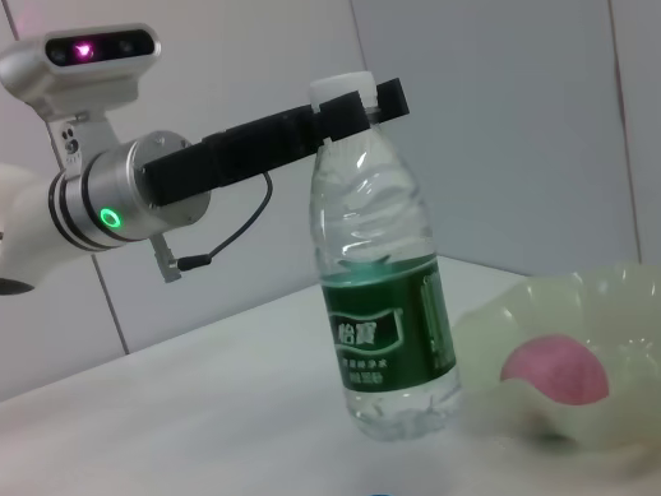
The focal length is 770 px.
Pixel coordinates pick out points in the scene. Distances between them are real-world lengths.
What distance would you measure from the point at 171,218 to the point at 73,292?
1.557 ft

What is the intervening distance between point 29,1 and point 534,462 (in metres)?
0.639

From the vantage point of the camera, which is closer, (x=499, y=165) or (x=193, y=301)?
(x=499, y=165)

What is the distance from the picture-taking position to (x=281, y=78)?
0.907 metres

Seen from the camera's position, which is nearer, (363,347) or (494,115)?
(363,347)

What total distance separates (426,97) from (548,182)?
0.646 feet

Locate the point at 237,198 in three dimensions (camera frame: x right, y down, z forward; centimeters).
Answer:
(-10.7, -5.8, 90.5)

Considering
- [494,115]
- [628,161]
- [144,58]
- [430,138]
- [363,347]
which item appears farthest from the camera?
[430,138]

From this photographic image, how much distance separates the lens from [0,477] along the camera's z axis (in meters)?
0.633

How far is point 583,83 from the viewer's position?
2.101ft

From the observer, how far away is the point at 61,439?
67.7cm

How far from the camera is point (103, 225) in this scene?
41.8 centimetres

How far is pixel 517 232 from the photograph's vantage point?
78.5 cm

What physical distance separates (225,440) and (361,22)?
54.2 cm

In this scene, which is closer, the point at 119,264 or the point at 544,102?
the point at 544,102

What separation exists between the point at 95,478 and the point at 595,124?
48.8 cm

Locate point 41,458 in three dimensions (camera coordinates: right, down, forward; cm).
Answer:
(-23.9, 17.5, 65.1)

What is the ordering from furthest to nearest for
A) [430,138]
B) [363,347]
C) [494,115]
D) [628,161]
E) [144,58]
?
[430,138] → [494,115] → [628,161] → [144,58] → [363,347]

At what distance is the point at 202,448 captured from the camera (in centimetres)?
59.8

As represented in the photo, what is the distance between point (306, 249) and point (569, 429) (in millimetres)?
545

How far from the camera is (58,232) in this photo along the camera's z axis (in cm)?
44.1

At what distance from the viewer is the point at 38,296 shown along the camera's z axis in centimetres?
82.3

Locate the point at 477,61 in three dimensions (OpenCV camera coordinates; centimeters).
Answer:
(14.4, -18.1, 75.5)
